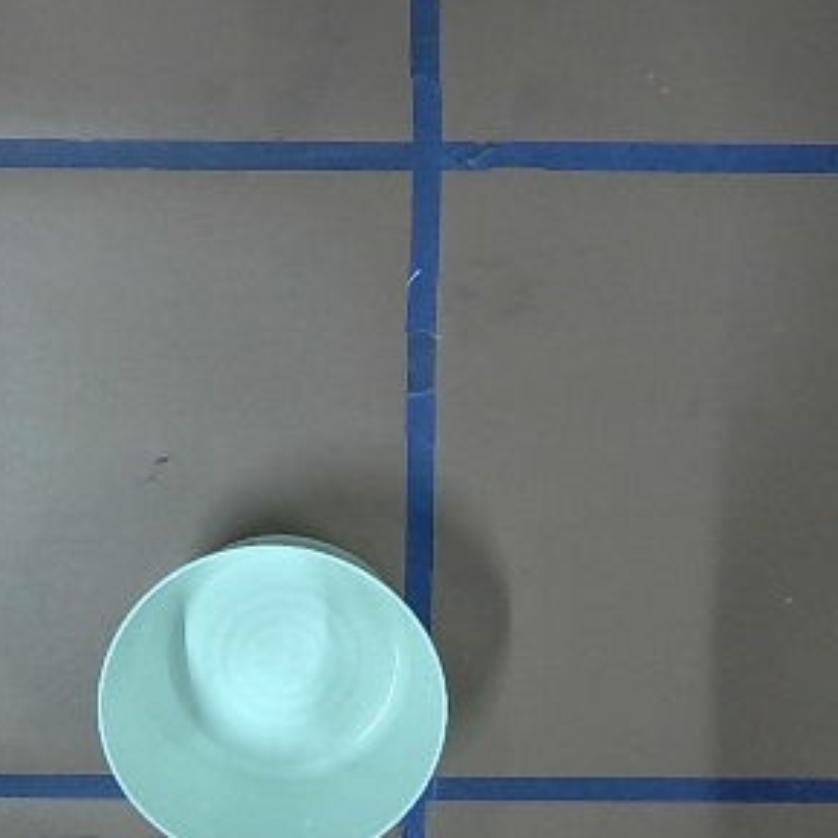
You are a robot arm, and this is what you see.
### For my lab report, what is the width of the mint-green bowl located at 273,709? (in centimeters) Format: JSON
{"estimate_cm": 11.8}

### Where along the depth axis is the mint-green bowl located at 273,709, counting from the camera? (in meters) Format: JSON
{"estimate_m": 0.503}

